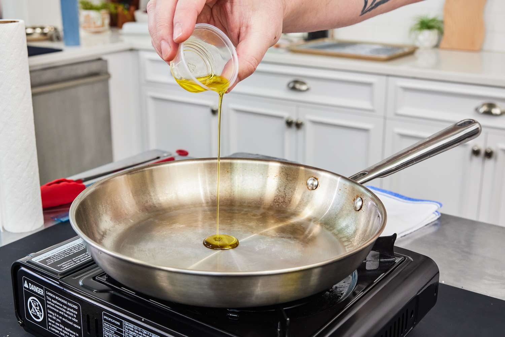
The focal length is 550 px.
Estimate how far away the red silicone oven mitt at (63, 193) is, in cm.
103.2
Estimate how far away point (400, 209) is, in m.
1.013
